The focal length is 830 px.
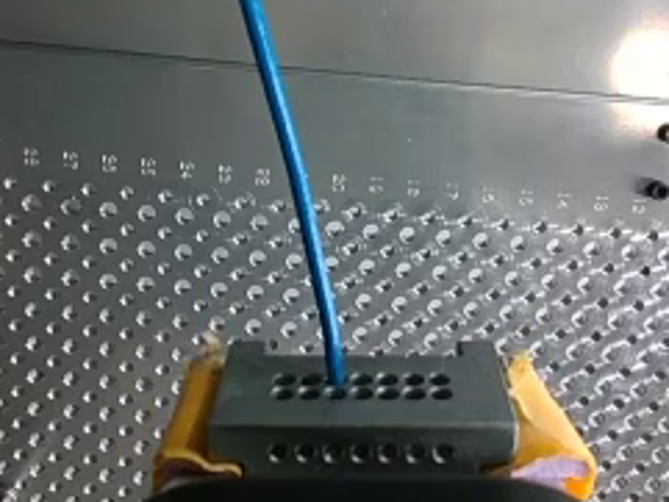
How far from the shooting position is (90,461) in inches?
19.36

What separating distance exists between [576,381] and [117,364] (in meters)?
0.260

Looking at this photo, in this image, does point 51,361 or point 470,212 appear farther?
point 51,361

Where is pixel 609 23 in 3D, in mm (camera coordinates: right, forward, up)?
(136, 416, 112)

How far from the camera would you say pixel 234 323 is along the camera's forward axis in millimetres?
464

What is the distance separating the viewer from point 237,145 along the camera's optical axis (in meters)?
0.435

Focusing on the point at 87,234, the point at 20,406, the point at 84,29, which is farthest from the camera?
the point at 20,406

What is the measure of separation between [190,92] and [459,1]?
0.465 feet

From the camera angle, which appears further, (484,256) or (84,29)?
(484,256)

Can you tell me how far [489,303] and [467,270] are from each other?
23 millimetres

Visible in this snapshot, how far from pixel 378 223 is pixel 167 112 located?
12.3 cm

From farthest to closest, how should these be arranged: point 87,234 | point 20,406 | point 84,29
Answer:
point 20,406
point 87,234
point 84,29

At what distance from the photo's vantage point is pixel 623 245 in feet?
1.474

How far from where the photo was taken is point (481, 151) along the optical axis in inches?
17.12

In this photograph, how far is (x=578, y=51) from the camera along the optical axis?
42.0 centimetres

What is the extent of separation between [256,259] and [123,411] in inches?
4.75

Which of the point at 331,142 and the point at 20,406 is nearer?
the point at 331,142

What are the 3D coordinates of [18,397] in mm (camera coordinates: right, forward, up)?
(-180, 477, -84)

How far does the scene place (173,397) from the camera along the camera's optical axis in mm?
477

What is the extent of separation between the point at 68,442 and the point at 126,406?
0.043m

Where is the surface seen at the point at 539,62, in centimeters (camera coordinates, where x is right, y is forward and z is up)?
(10.3, 42.2, 9.5)

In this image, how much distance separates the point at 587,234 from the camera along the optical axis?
1.468 ft

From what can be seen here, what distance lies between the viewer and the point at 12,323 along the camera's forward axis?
46.5 cm
